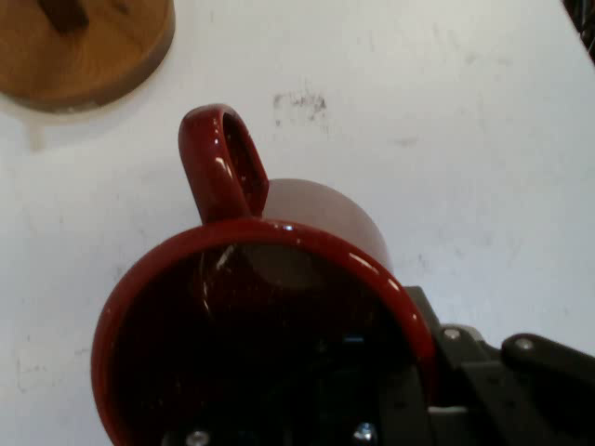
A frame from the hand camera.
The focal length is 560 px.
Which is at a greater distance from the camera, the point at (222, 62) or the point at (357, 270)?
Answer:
point at (222, 62)
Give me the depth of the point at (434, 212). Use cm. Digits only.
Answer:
32.3
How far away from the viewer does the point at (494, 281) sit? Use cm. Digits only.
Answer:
30.4
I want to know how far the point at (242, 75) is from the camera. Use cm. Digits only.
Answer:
37.7
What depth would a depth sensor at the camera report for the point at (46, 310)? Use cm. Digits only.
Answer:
32.7
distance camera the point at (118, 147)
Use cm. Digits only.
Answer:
36.5
